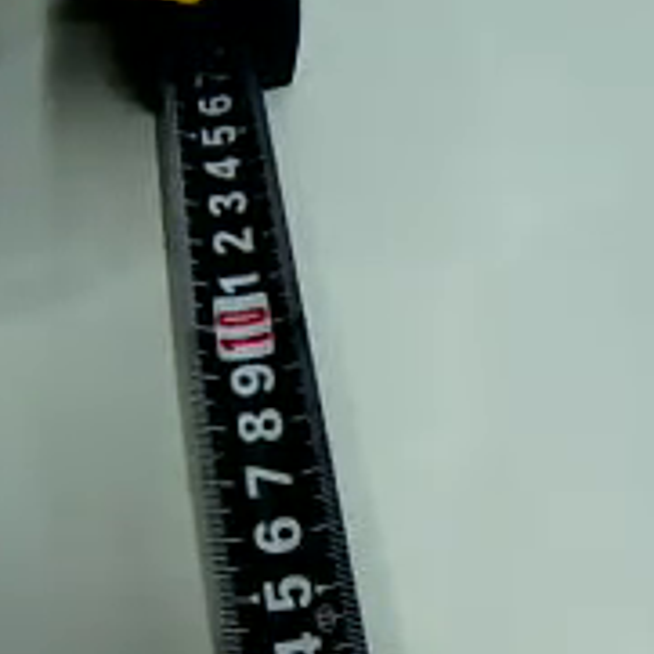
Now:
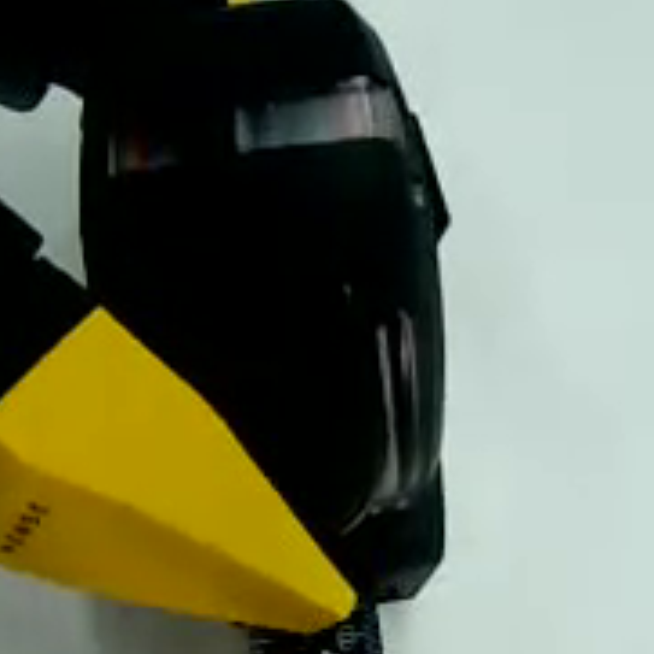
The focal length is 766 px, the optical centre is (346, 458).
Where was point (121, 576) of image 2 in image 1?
out of view
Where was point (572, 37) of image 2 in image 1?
out of view
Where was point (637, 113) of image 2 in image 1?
out of view
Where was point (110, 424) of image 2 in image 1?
out of view
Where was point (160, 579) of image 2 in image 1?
out of view
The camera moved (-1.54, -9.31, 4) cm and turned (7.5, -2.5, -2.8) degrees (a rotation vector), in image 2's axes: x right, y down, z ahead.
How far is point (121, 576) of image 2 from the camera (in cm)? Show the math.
Same point in image 1: out of view, so can't triangulate
Depth ≈ 8.1 cm
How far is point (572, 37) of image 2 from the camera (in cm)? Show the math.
Same point in image 1: out of view, so can't triangulate
Depth ≈ 20.9 cm
